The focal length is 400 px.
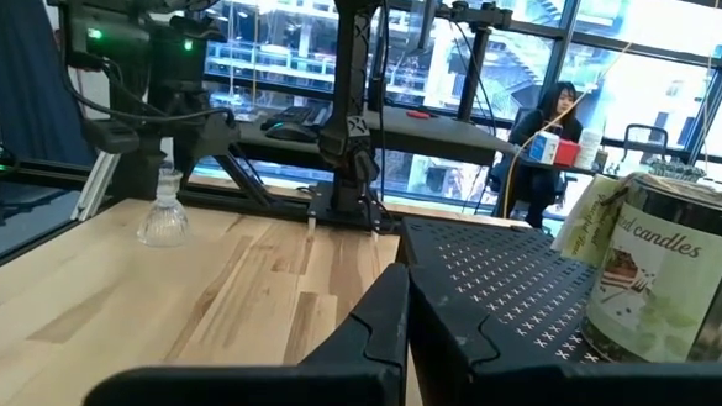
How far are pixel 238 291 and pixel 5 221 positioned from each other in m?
0.359

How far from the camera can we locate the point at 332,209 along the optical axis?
71.3 centimetres

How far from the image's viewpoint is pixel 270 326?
16.19 inches

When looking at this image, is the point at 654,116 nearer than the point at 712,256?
No

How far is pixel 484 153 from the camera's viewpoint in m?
0.988

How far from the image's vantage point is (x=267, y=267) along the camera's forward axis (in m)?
0.530

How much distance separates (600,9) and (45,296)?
3.892 metres

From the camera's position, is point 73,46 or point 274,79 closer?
point 73,46

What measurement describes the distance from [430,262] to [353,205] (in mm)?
419

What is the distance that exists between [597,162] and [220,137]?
2.356 metres

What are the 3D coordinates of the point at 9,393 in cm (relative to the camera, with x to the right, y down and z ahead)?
(-25.5, 13.8, 29.3)

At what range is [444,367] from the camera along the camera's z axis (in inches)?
2.68

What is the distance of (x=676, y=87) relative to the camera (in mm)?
3220

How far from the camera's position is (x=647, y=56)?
3.155 m

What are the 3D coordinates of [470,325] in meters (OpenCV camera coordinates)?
(0.019, 0.021, 0.068)

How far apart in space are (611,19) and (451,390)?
3969mm

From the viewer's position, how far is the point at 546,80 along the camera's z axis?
3.275 metres

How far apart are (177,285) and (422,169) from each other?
3.192 metres

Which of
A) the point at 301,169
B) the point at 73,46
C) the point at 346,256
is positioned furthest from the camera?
the point at 301,169

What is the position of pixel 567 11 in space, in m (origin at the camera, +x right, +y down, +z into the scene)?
(1.655, -1.536, 3.150)

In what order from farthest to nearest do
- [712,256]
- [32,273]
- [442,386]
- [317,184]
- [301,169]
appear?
[301,169] → [317,184] → [32,273] → [712,256] → [442,386]

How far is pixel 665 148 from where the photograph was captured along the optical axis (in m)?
3.293

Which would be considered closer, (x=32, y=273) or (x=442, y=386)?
(x=442, y=386)
